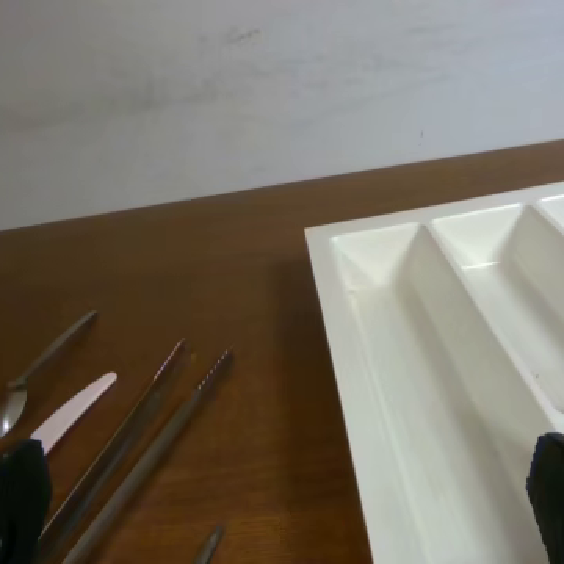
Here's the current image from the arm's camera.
Input: What's the forward offset of the tray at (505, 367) from the fingertips along the tool axis (cm)?
Output: Approx. 15.6cm.
Input: Check whether the metal utensil at (11, 404) sits less than 10cm away from the jaw tips.
Output: No.
Input: Compared with the jaws, is the tray on the left or the right?
Output: Easy: right.
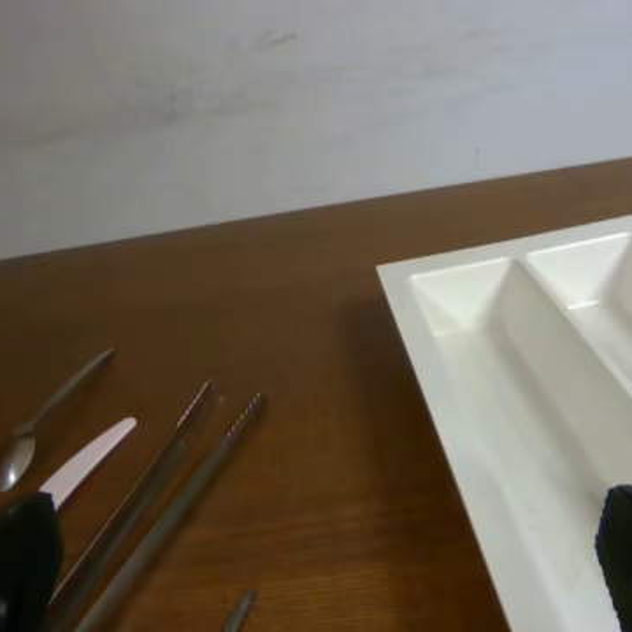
Input: What's the forward offset of the metal utensil at (18, 453) from the fingertips along the tool axis (cm)?
Output: Approx. 21.2cm.
Input: Check whether the tray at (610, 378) sits less than 30cm away from the jaw tips.
Output: Yes.
Input: Compared with the jaws, is the metal utensil at (18, 453) on the left or the right?
Output: Easy: left.
